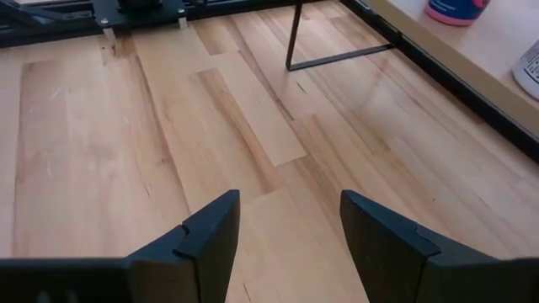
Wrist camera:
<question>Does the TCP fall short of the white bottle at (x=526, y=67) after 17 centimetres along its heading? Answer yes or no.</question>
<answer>No</answer>
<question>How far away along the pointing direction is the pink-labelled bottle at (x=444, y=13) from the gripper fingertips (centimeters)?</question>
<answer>12.1</answer>
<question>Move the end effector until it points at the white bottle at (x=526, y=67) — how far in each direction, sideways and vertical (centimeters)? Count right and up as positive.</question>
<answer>13.9, 4.7</answer>
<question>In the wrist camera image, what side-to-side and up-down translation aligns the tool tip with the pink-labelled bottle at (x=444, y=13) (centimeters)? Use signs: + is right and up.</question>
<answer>11.6, 8.1</answer>
